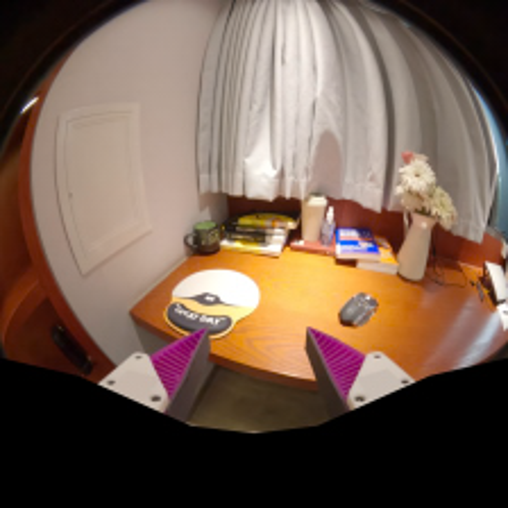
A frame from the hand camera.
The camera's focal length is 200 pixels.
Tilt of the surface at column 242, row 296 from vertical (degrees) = 89
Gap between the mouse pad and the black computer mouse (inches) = 7.6
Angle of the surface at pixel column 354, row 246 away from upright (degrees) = 83
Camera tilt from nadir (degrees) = 61
